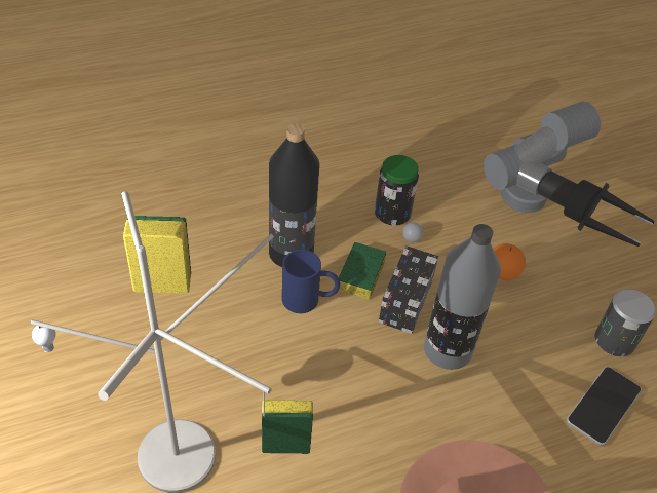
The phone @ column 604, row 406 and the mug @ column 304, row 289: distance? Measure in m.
0.55m.
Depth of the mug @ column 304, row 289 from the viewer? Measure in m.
1.43m.
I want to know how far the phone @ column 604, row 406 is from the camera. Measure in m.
1.39m.
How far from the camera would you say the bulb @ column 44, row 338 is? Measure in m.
1.01m.
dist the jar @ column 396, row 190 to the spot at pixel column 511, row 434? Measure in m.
0.50m.
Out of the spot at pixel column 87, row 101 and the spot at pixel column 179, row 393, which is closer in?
The spot at pixel column 179, row 393.
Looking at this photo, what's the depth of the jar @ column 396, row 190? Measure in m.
1.57m.
